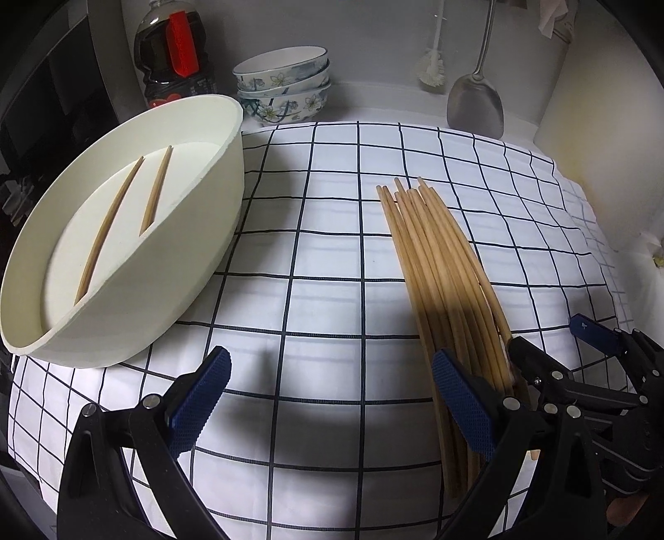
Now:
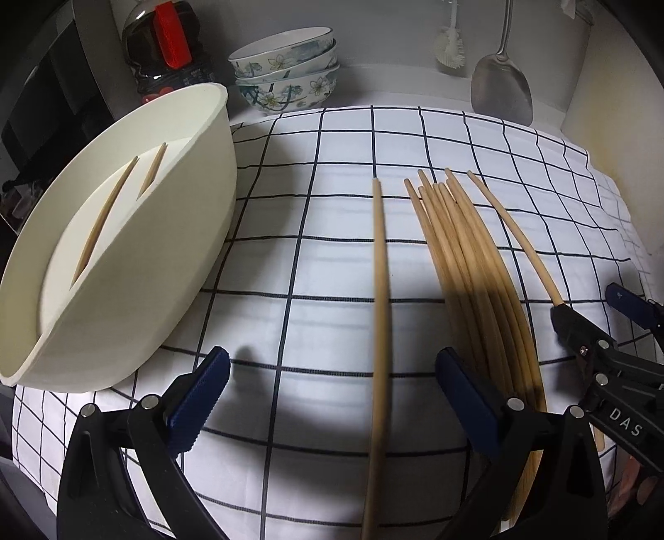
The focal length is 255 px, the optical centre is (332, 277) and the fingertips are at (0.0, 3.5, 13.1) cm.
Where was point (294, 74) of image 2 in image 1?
[292, 91]
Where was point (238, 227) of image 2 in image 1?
[244, 223]
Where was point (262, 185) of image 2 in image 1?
[263, 188]
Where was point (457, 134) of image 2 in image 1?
[431, 147]
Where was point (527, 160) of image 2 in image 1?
[494, 170]
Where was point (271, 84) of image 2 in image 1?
[271, 99]
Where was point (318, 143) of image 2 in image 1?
[311, 153]
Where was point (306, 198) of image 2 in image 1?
[302, 200]
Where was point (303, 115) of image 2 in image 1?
[297, 128]
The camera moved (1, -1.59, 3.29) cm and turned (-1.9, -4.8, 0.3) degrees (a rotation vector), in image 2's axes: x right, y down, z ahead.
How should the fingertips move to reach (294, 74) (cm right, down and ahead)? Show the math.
Same point in image 1: (292, 91)
Lens distortion: noticeable, but triangulation still works here
Corrected for the turn = (292, 91) rotated by (1.9, 4.8, -0.3) degrees = (312, 80)
Shift in x = 312 − 294 = 18 px
Pixels from centre = 312 − 332 = -20 px
Depth = (focal length × move right − pixels from centre × move ahead) / shift = (255 × 1 − (-20) × 3.29) / 18 = (255 − (-65.8)) / 18 = 320.8 / 18 = 17.8 cm
Right of the camera ≈ -3.4 cm
Down from the camera ≈ -18.6 cm
From the fingertips = (right, down, depth) − fingertips = (-3.4, -18.6, 17.8) − (0.0, 3.5, 13.1) = (-3.4, -22.1, 4.7) cm
If I closed now, would that point be between the fingertips? no
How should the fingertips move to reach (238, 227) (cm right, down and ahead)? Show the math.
Same point in image 1: (244, 223)
Lens distortion: small
Corrected for the turn = (244, 223) rotated by (1.9, 4.8, -0.3) degrees = (266, 216)
Shift in x = 266 − 238 = 28 px
Pixels from centre = 266 − 332 = -66 px
Depth = (focal length × move right − pixels from centre × move ahead) / shift = (255 × 1 − (-66) × 3.29) / 28 = (255 − (-217.14)) / 28 = 472.14 / 28 = 16.9 cm
Right of the camera ≈ -6.6 cm
Down from the camera ≈ -3.5 cm
From the fingertips = (right, down, depth) − fingertips = (-6.6, -3.5, 16.9) − (0.0, 3.5, 13.1) = (-6.6, -7.0, 3.8) cm
If I closed now, would that point be between the fingertips? no
